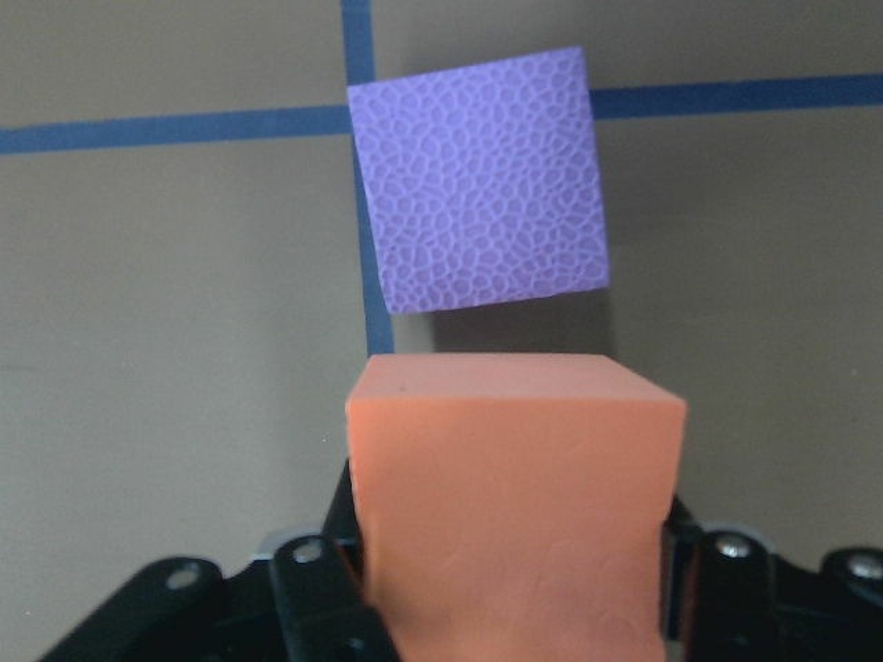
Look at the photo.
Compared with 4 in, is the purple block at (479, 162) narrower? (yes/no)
Yes.
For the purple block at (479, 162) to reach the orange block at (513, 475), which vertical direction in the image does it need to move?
Down.
